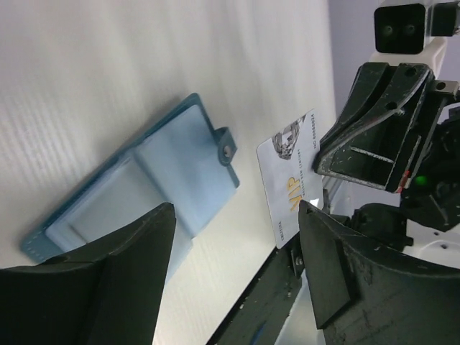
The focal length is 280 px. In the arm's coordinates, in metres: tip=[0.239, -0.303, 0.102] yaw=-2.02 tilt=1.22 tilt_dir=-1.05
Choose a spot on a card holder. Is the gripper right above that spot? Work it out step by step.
Card holder: at (176, 164)
Where the gripper would land: (140, 201)
Gap right in the picture ≈ 0.028 m
Gap up in the picture ≈ 0.027 m
Picture right, in the arm's axes = (cos(yaw), sin(yaw)) = (cos(-2.02), sin(-2.02)) = (-0.434, -0.901)
Picture up, in the arm's axes = (-sin(yaw), cos(yaw)) = (0.901, -0.434)
Move = gap right × picture right + gap up × picture up = 0.028 × (-0.434, -0.901) + 0.027 × (0.901, -0.434) = (0.012, -0.037) m
New position = tip + move = (0.239, -0.303) + (0.012, -0.037) = (0.251, -0.340) m
Distance to move = √(0.012² + (-0.037)²) = 0.039 m
Lined up (within 0.02 m)? 0.039 ≥ 0.02, so no
